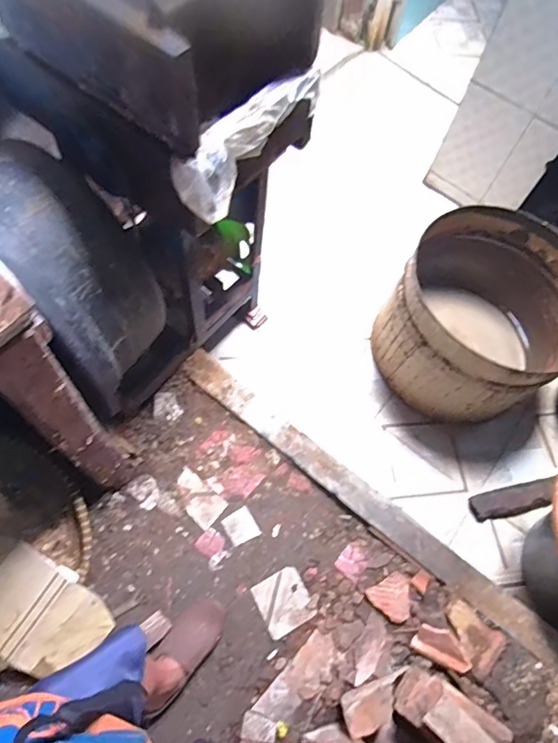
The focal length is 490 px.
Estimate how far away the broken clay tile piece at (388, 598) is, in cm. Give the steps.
Opposite edges: (396, 571), (396, 624)
True size ≈ 13.8 cm
Size in the image = 624 - 571 = 53 px
Distance from the camera = focal length * true size / size in the image = 490 * 13.8 / 53 = 127.6 cm
